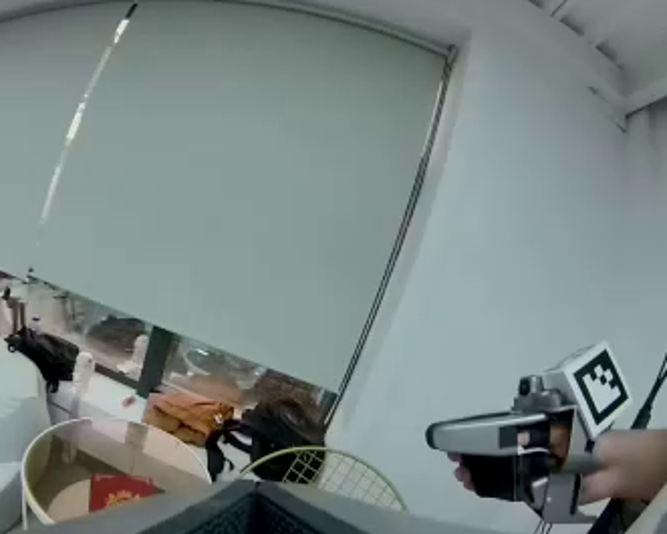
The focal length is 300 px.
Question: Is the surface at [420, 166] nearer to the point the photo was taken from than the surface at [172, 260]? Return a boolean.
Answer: False

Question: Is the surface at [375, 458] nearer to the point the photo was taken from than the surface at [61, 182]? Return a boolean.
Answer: True

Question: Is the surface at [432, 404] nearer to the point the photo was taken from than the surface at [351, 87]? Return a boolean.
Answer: True

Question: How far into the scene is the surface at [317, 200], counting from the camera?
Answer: Approx. 1.35 m

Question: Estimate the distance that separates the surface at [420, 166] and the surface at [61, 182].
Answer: Approx. 1.77 m

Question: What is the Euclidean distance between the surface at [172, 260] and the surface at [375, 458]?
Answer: Approx. 1.14 m

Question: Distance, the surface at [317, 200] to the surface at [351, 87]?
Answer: Approx. 0.60 m

